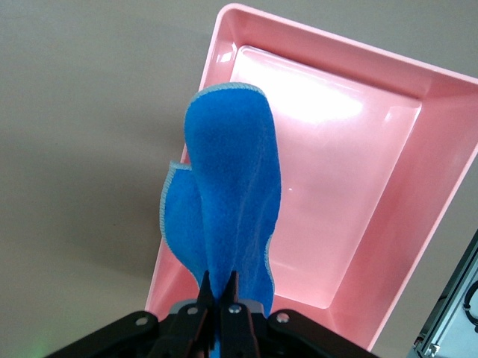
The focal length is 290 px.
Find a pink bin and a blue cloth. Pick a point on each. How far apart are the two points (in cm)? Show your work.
Pink bin: pixel (377, 124), depth: about 33.8 cm
Blue cloth: pixel (221, 199), depth: about 16.3 cm
Gap in the image plane: about 18.8 cm
Depth gap = 33.8 - 16.3 = 17.5 cm
Total distance = sqrt(gap in the image plane^2 + depth gap^2) = sqrt(18.8^2 + 17.5^2) = 25.7 cm
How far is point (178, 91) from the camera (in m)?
0.35
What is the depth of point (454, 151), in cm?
26.4
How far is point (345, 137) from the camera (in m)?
0.34
